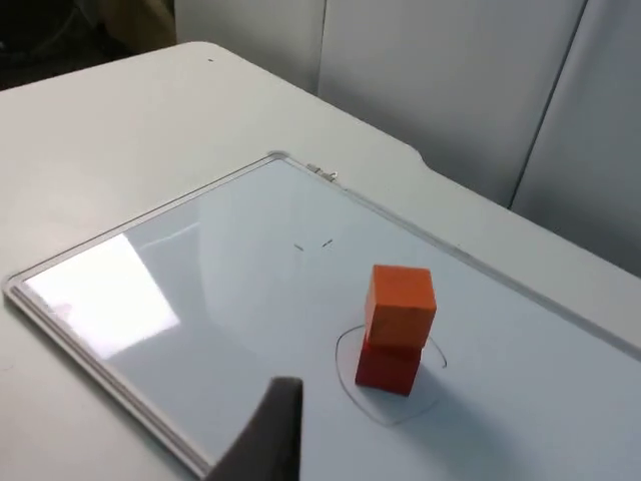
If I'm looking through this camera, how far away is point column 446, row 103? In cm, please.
87.5 centimeters.
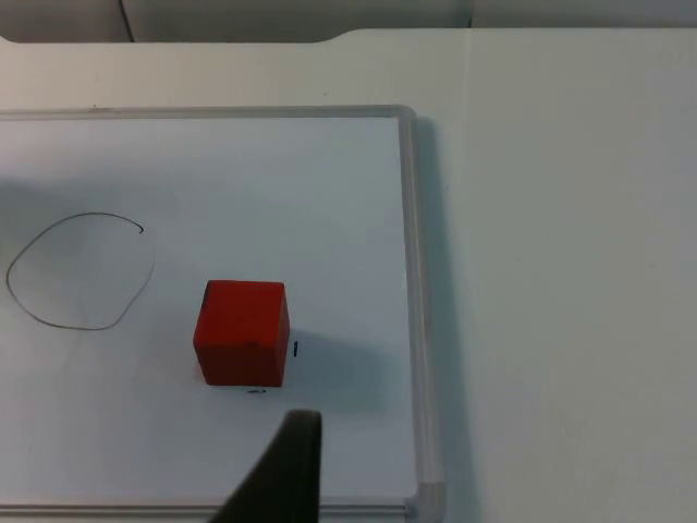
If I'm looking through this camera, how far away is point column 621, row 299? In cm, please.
47.5 centimeters.
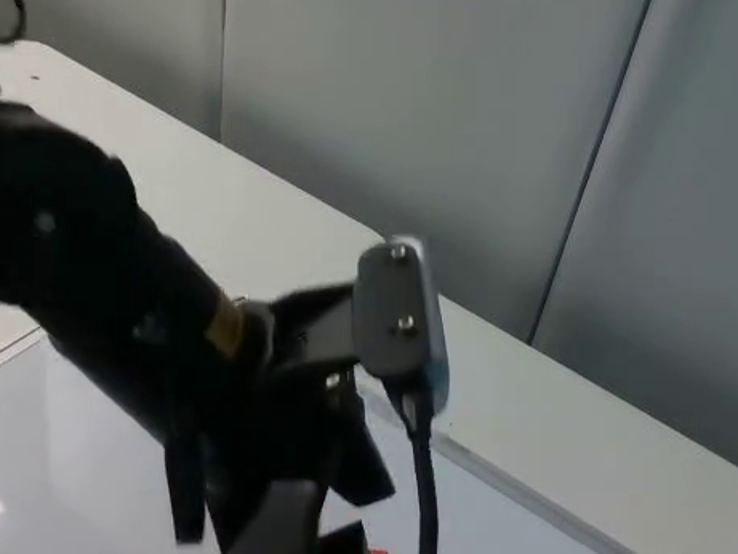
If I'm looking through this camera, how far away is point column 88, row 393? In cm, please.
66.6 centimeters.
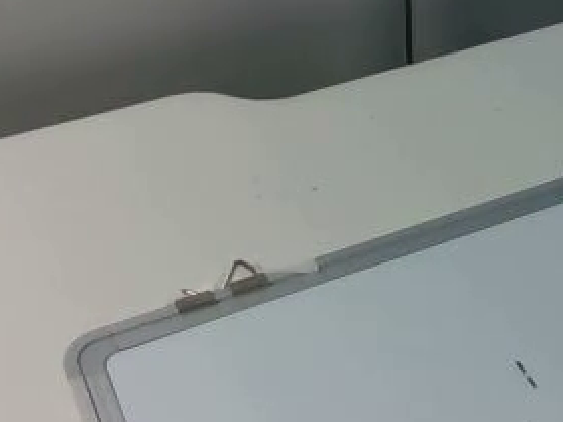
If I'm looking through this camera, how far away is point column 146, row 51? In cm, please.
75.5 centimeters.
